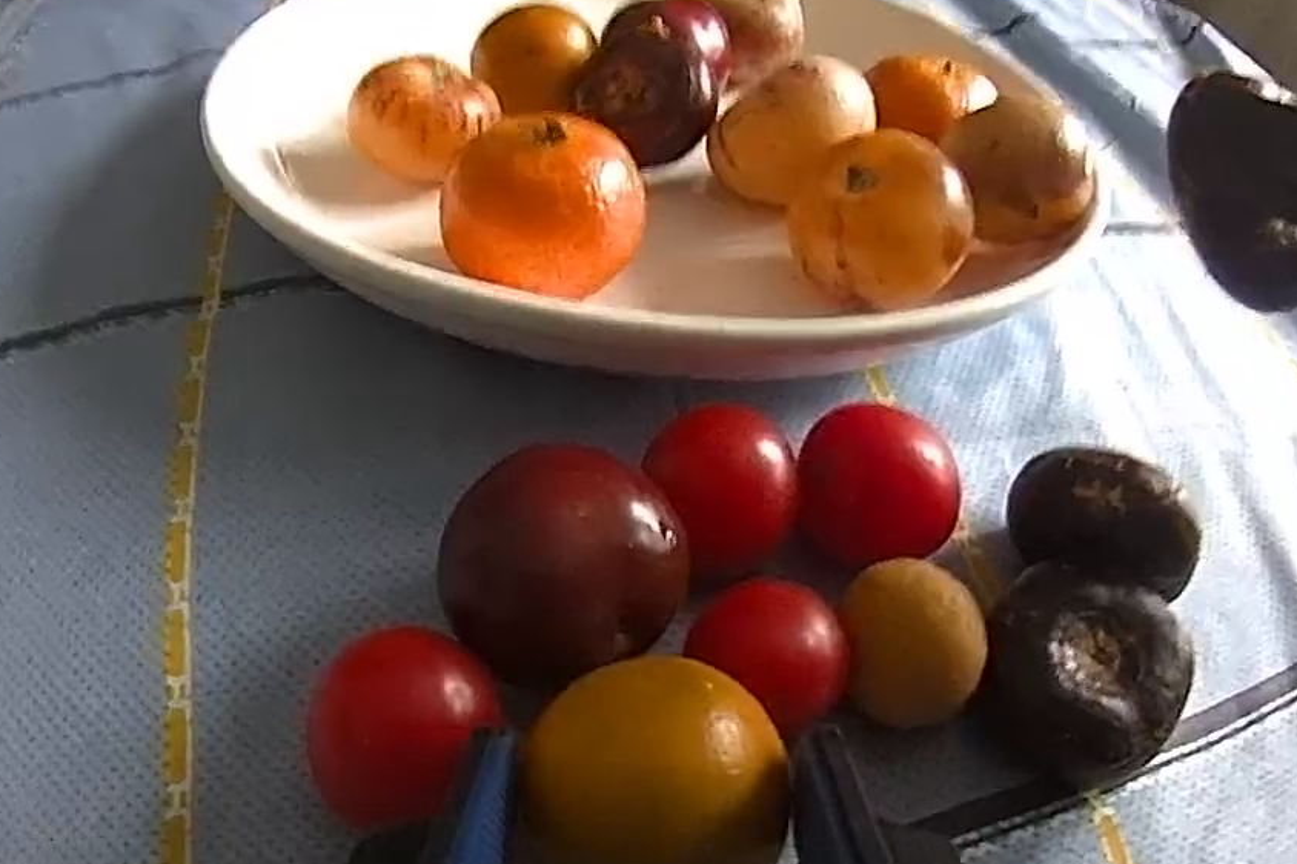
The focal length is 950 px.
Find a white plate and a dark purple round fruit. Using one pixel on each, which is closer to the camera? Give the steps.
White plate: pixel (421, 5), depth ≈ 28.8 cm
Dark purple round fruit: pixel (567, 560), depth ≈ 13.8 cm
Comparison: 13.8 < 28.8
Closer to the camera: dark purple round fruit
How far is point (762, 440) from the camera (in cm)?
16.4
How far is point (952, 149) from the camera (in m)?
0.210
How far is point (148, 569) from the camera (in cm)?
16.4
